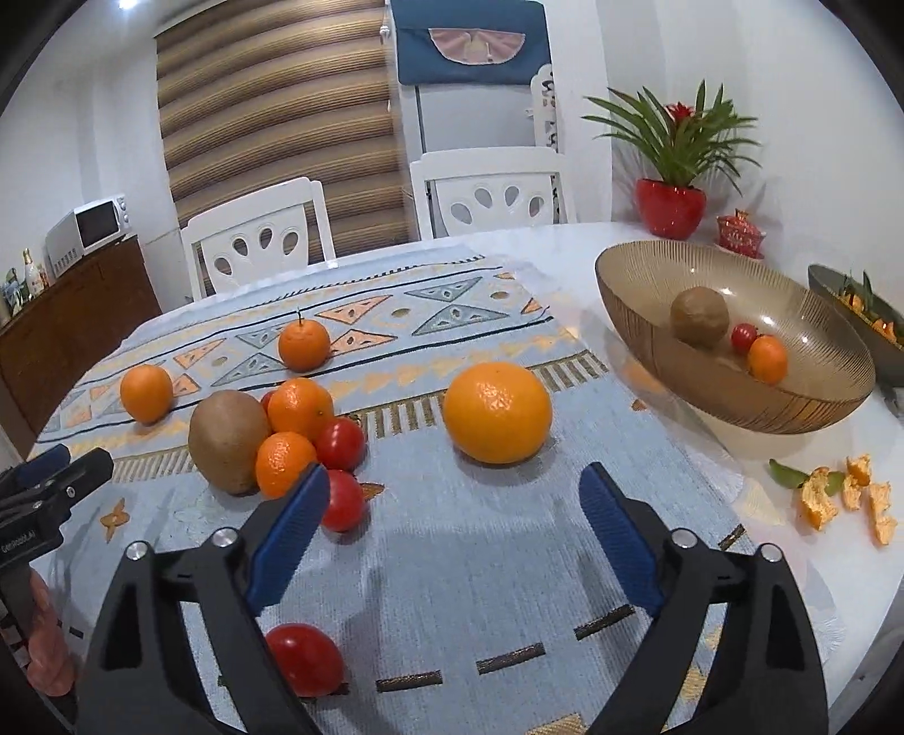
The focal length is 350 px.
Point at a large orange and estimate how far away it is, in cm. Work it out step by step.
Location: (497, 406)
Edge pixels: (443, 413), (551, 413)
Apparent span = 551 - 443 = 108 px
Physical span ~ 5.5 cm
Distance = focal length * physical span / apparent span = 350 * 5.5 / 108 = 17.8 cm
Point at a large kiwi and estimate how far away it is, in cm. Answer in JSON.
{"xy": [227, 429], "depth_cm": 16.0}
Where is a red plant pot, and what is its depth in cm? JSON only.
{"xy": [670, 210], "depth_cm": 52.5}
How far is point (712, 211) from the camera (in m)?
0.555
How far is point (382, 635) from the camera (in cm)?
11.3
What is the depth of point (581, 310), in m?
0.319
